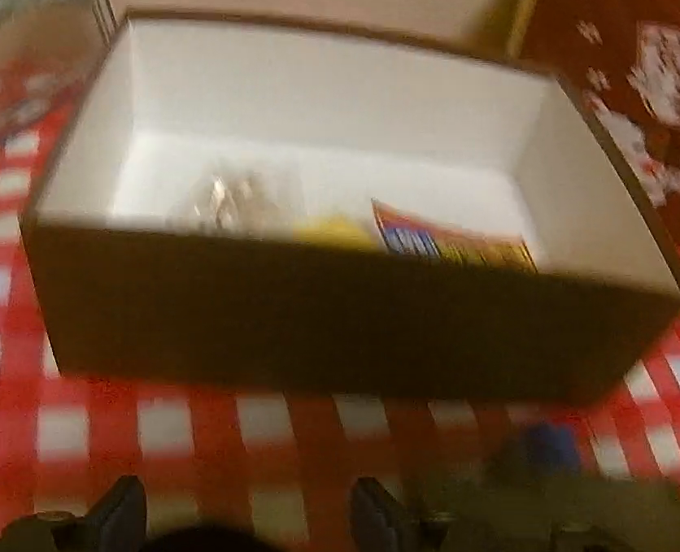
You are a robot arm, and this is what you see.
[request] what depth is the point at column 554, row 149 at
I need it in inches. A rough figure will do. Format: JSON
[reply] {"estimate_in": 18}
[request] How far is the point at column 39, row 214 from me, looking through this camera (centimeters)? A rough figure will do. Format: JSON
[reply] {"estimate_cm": 24}
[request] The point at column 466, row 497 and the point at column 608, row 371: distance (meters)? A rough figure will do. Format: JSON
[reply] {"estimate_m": 0.13}
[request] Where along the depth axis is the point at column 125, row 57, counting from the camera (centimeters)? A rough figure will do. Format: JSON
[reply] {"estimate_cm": 40}
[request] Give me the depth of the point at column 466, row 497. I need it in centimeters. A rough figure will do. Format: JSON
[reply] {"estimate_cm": 27}
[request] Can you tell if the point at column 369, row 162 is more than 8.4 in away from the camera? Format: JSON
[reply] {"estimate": true}
